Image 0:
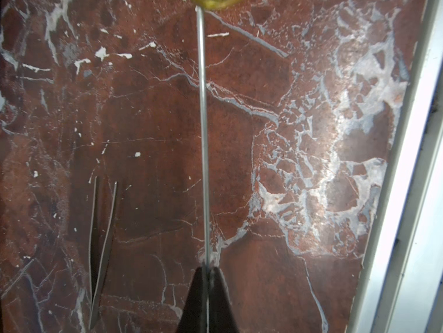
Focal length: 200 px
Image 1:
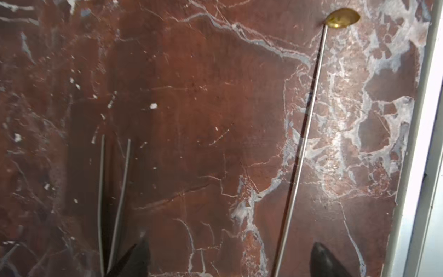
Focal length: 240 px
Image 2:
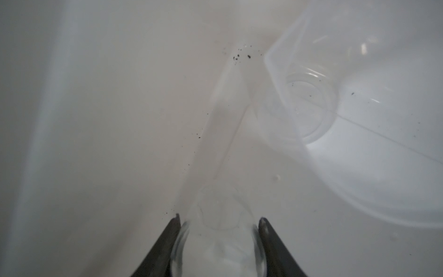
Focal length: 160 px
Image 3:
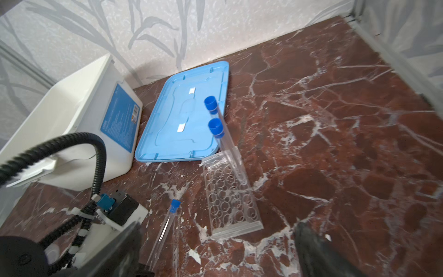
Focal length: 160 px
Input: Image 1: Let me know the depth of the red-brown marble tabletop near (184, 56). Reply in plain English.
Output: 0.166 meters, roughly.
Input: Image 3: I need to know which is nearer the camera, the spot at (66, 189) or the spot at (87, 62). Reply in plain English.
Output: the spot at (66, 189)
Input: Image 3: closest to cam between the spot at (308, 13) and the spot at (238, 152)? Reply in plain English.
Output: I'd say the spot at (238, 152).
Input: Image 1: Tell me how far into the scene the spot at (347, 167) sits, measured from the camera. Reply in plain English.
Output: Depth: 0.167 meters.
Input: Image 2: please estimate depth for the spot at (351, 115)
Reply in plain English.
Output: The depth is 0.133 meters.
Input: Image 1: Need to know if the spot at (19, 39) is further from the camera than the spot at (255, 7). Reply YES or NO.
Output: YES
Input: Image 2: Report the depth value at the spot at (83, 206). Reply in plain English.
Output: The depth is 0.170 meters.
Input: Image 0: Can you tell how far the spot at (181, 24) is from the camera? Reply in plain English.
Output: It's roughly 0.145 meters from the lens.
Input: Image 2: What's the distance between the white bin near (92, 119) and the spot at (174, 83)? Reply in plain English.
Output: Straight line: 0.092 meters.
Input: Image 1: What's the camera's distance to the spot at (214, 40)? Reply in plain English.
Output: 0.162 meters.
